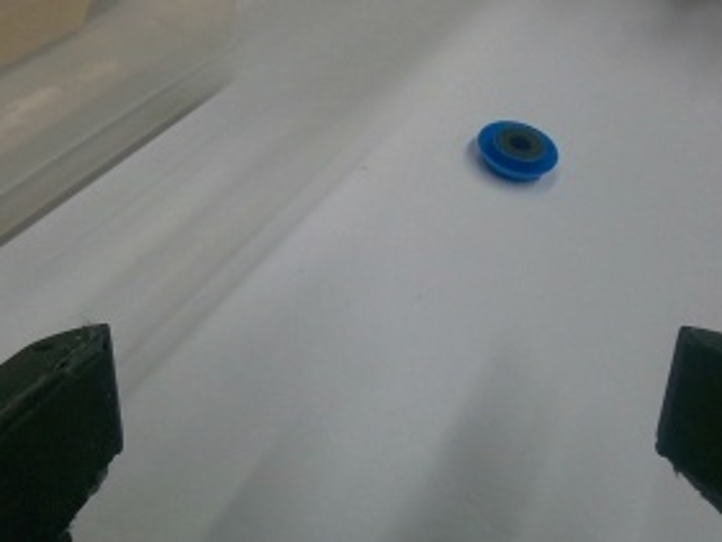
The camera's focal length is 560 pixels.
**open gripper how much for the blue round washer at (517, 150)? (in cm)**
about 2.8cm

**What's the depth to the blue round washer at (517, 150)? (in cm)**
about 20.5cm

